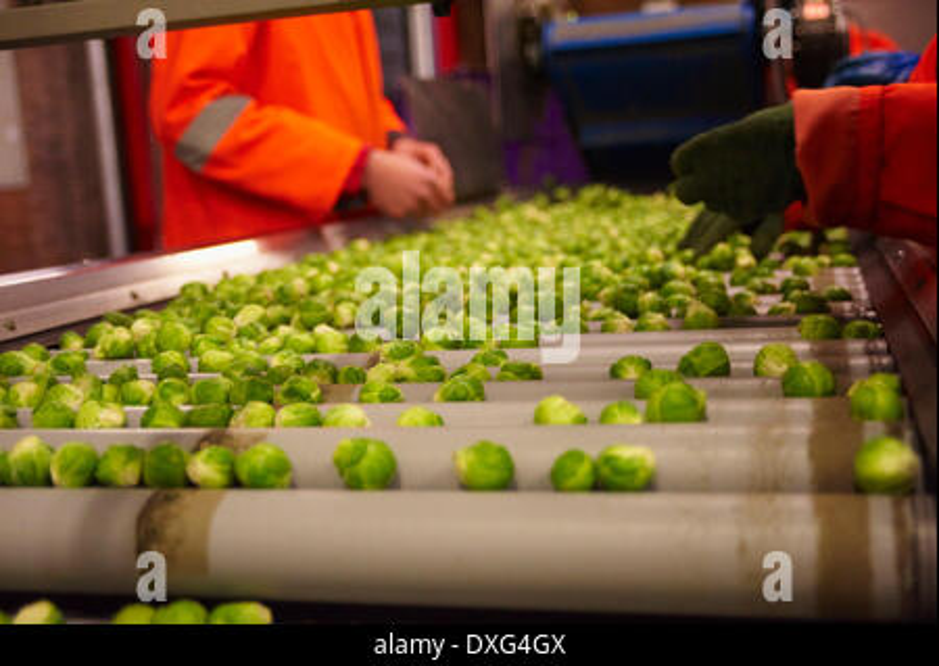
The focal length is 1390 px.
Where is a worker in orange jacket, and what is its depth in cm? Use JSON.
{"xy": [282, 130], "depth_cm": 230.1}
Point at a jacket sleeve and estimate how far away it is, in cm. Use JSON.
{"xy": [243, 126], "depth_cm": 230.6}
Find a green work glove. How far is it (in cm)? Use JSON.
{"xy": [741, 165], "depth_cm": 159.1}
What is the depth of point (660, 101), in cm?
305.2
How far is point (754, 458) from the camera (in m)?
1.21
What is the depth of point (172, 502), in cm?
122.6
